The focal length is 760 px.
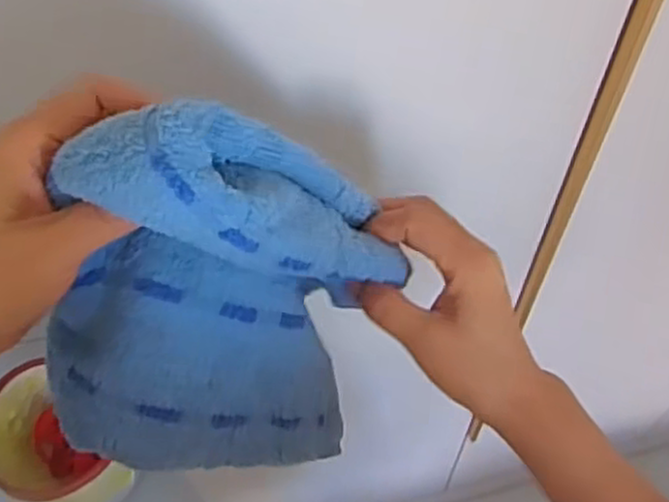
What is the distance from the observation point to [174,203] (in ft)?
0.867

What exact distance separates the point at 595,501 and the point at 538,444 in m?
0.039

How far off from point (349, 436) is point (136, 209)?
3.811ft

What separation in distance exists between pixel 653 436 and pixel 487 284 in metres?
1.179

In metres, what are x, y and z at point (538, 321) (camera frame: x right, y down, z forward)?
(0.418, 0.144, 1.528)

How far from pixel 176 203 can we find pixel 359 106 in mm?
260

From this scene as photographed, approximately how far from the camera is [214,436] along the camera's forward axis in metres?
0.351

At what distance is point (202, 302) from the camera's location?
31.6 centimetres

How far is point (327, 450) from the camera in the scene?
16.51 inches

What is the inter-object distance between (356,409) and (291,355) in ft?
3.383

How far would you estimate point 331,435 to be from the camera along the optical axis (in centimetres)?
41.8

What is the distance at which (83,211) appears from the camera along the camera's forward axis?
283 mm

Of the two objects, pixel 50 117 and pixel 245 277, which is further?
pixel 245 277

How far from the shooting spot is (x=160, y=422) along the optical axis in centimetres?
33.0

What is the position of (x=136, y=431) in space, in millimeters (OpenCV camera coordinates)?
(-85, 78, 329)

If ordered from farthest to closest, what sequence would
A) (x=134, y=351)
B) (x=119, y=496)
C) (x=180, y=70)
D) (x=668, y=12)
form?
(x=119, y=496), (x=668, y=12), (x=180, y=70), (x=134, y=351)

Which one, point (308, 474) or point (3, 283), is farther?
point (308, 474)

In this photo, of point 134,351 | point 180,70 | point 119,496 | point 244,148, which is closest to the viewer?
point 244,148

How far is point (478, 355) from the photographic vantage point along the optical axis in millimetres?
370

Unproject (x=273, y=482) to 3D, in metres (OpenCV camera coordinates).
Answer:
(-0.108, 0.411, 1.352)

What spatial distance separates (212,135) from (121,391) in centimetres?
11.9

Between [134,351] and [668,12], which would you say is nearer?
[134,351]

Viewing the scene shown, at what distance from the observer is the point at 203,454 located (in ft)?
1.155
